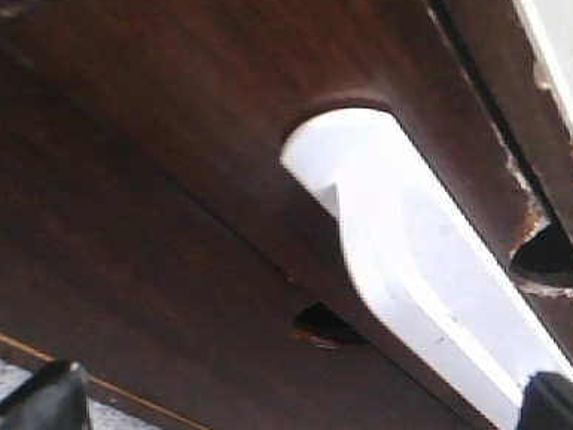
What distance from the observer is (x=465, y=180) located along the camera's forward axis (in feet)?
0.621

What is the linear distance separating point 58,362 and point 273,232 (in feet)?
0.328

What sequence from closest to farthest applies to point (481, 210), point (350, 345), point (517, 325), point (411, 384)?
point (481, 210)
point (517, 325)
point (350, 345)
point (411, 384)

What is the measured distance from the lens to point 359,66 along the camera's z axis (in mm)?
157

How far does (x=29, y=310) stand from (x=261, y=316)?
0.246ft

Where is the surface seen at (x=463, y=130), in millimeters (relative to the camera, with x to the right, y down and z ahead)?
(42, -20, 174)

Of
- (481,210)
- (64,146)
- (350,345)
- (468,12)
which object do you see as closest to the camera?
(468,12)

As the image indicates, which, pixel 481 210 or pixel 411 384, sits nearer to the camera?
pixel 481 210

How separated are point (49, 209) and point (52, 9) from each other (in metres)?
0.067

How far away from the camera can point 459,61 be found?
157 millimetres

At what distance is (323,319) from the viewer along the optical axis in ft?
0.873

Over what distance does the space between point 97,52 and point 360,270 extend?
0.075 metres

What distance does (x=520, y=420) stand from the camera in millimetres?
114

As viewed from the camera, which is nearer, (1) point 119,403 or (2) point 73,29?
(2) point 73,29

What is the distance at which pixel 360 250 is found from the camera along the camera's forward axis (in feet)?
0.562

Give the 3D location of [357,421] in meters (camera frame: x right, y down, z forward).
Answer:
(0.033, 0.095, 0.337)

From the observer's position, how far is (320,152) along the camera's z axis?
174 mm

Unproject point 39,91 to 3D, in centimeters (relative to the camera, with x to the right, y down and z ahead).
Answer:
(-5.4, -2.7, 16.2)

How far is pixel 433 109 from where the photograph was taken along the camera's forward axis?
0.168 meters

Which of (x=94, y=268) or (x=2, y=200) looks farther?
(x=94, y=268)

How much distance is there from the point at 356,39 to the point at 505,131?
0.048 meters

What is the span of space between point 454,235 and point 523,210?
0.067 feet

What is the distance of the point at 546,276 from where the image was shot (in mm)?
242
